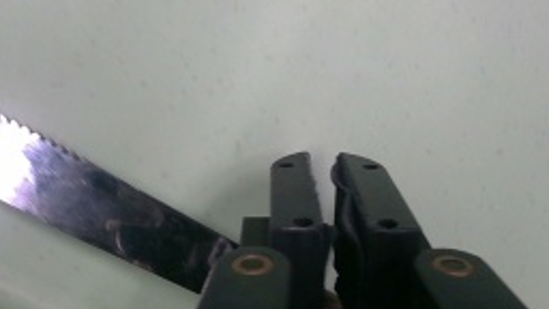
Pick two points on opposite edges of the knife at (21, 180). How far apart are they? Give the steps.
Real size ≈ 1.5 cm
Edges: (9, 204), (44, 138)
Size in the image = √((44 - 9)² + (204 - 138)²) = 75 px
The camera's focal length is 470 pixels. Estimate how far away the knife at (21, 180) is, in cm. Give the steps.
Depth = focal length × real size / size in the image = 470 × 1.5 / 75 = 9.4 cm
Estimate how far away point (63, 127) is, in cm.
9.5
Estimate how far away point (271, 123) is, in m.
0.107
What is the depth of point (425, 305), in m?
0.070
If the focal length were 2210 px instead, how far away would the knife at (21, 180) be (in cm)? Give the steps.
Depth = focal length × real size / size in the image = 2210 × 1.5 / 75 = 44.2 cm
